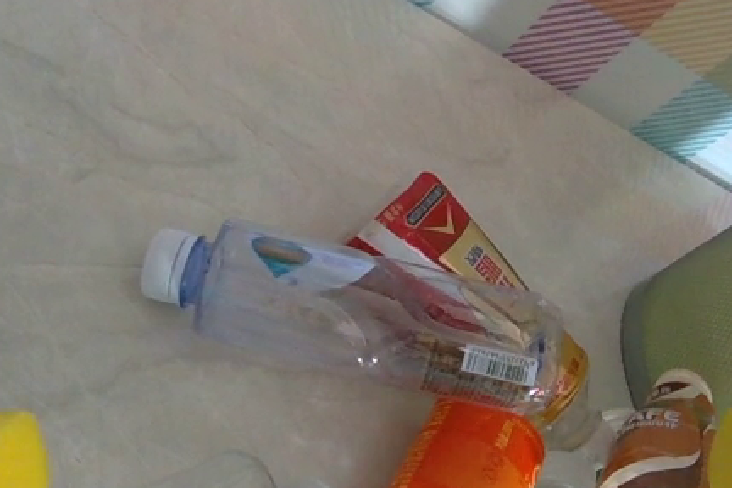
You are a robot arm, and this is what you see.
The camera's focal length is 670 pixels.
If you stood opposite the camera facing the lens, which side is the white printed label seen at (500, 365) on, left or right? Left.
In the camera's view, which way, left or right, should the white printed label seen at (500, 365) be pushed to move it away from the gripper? Right.
